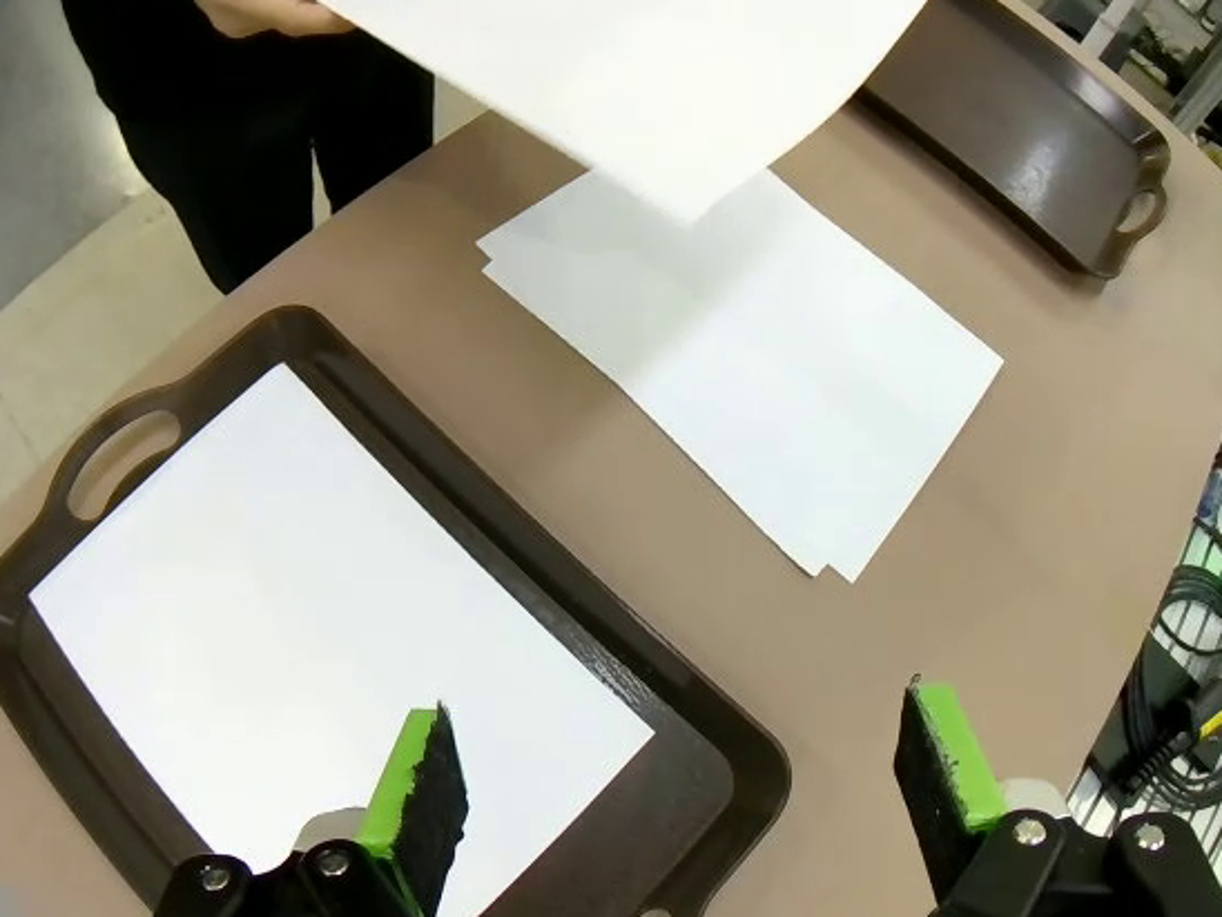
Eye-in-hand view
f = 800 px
the white sheet near 794,364 camera depth - 0.503 m.
the white sheet near 794,364 real-world length - 0.306 m.
